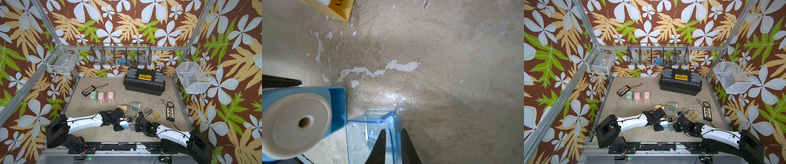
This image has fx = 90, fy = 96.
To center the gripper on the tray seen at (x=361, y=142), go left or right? left
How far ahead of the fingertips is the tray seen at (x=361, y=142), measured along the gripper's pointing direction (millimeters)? 18
